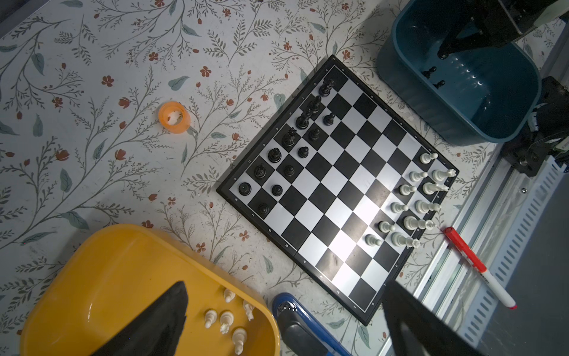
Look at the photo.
Measured from the gripper's fingertips, which is closer: the white chessman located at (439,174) or the yellow tray located at (129,262)? Answer in JSON.
Answer:
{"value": "yellow tray"}
In this photo, is the gripper on the right or the left side of the board located at (340,190)? Answer in JSON.
Answer:
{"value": "left"}
Would 32 centimetres of travel straight ahead put the fingertips further forward than the board located at (340,190)? Answer in JSON.
Answer:
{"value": true}
Judging by the image, which way, down or up, should the yellow tray located at (129,262) go to reach the board located at (340,190)? Answer in JSON.
Answer:
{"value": "up"}
